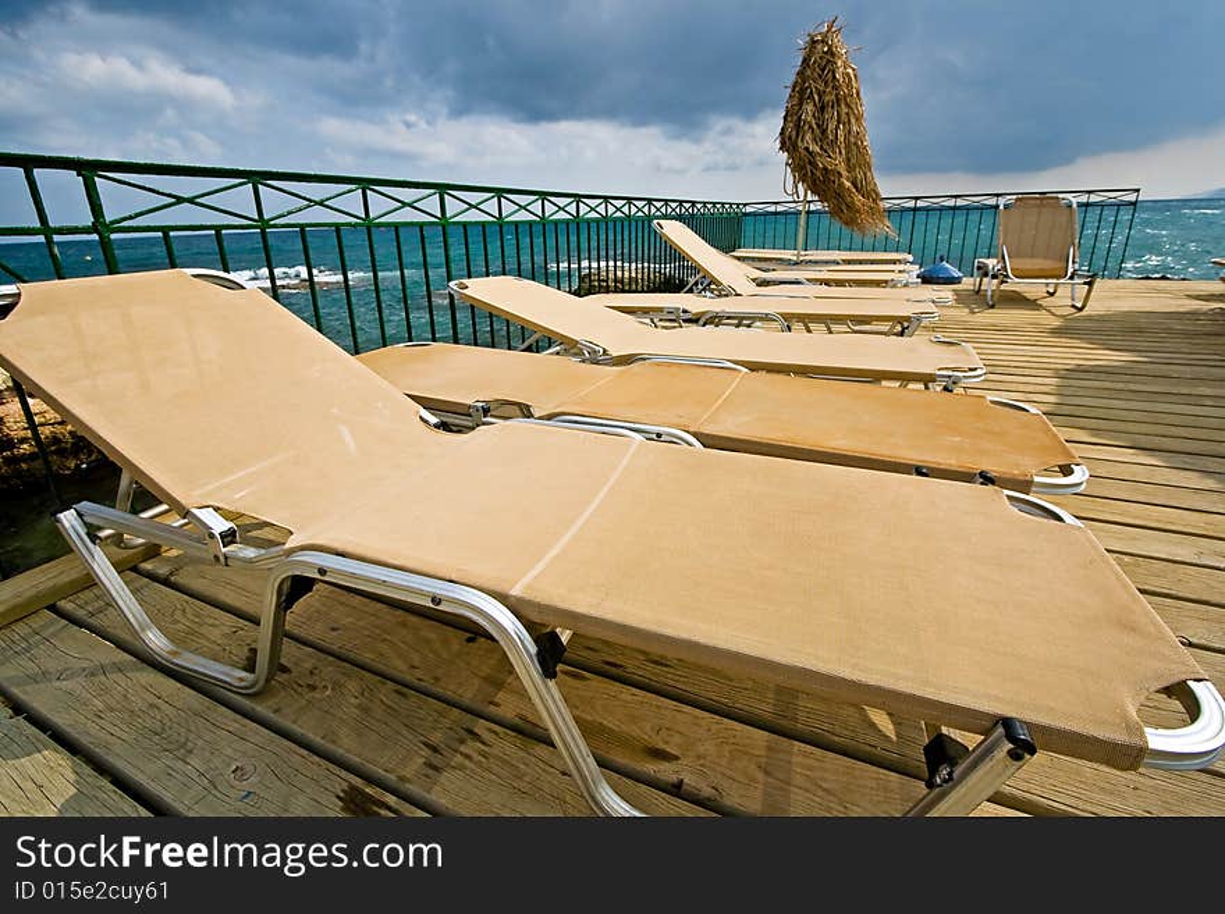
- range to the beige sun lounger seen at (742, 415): 150.0 centimetres
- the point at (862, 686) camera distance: 88.1 centimetres
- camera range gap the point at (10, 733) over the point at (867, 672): 25.3 centimetres
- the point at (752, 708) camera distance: 117.5 centimetres
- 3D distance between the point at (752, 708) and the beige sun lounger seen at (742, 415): 63.8 centimetres
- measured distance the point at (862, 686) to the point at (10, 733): 141.9 centimetres
